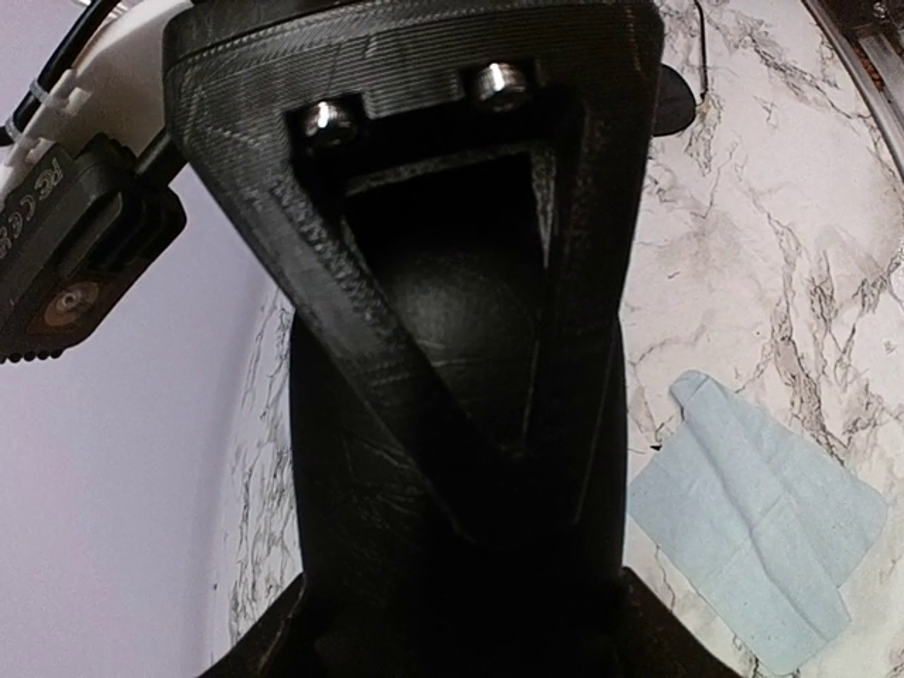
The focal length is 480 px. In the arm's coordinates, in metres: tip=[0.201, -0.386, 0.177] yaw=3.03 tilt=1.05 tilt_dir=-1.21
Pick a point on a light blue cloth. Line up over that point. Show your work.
Light blue cloth: at (764, 523)
Where the gripper would land: (465, 597)
Gap right in the picture ≈ 0.048 m
Gap up in the picture ≈ 0.011 m
Picture right, in the arm's axes = (cos(yaw), sin(yaw)) = (cos(3.03), sin(3.03)) = (-0.994, 0.111)
Picture up, in the arm's axes = (-sin(yaw), cos(yaw)) = (-0.111, -0.994)
Move = gap right × picture right + gap up × picture up = 0.048 × (-0.994, 0.111) + 0.011 × (-0.111, -0.994) = (-0.049, -0.006) m
Target = tip + move = (0.201, -0.386) + (-0.049, -0.006) = (0.152, -0.392) m
Distance to move = √((-0.049)² + (-0.006)²) = 0.049 m
Lined up before moving (within 0.02 m)? 0.049 ≥ 0.02, so no
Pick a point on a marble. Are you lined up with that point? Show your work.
Marble: at (767, 276)
Where the gripper would land: (465, 597)
Gap right in the picture ≈ 0.080 m
Gap up in the picture ≈ 0.136 m
Picture right, in the arm's axes = (cos(yaw), sin(yaw)) = (cos(3.03), sin(3.03)) = (-0.994, 0.111)
Picture up, in the arm's axes = (-sin(yaw), cos(yaw)) = (-0.111, -0.994)
Move = gap right × picture right + gap up × picture up = 0.080 × (-0.994, 0.111) + 0.136 × (-0.111, -0.994) = (-0.095, -0.126) m
Target = tip + move = (0.201, -0.386) + (-0.095, -0.126) = (0.106, -0.512) m
Distance to move = √((-0.095)² + (-0.126)²) = 0.158 m
Lined up (within 0.02 m)? 0.158 ≥ 0.02, so no
